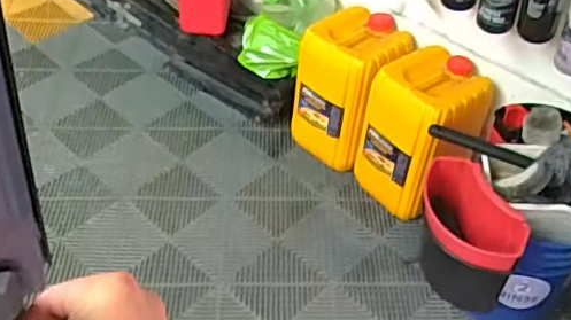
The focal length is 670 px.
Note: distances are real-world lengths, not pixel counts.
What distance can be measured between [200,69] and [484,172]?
1.05m

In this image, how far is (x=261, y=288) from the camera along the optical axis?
1.66 meters

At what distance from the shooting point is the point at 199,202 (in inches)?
72.46

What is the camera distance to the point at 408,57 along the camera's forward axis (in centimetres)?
166.8

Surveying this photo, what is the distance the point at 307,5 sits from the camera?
1909mm

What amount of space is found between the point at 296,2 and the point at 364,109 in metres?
0.43

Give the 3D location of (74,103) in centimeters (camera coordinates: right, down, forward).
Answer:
(-66.8, -17.8, 213.1)

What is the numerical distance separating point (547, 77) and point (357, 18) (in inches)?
21.17

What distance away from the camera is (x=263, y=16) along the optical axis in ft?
6.66

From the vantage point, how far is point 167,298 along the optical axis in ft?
5.34

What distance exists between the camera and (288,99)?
196.2 cm

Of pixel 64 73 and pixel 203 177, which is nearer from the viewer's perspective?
pixel 203 177

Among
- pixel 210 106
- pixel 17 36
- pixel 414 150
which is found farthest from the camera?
pixel 17 36

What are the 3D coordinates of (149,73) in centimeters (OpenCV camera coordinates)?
(-43.7, -27.8, 216.6)

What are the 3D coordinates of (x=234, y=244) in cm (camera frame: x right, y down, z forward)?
(-13.1, 22.1, 174.8)

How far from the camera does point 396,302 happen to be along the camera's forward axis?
1636mm

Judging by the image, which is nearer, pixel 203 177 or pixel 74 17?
pixel 203 177

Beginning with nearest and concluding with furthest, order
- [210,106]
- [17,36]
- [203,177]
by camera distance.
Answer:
[203,177], [210,106], [17,36]

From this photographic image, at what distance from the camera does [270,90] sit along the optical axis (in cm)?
193.6

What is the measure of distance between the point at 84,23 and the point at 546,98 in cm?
162.8

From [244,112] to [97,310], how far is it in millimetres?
1704

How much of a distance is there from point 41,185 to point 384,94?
3.277 ft

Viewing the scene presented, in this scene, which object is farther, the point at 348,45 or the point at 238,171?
the point at 238,171
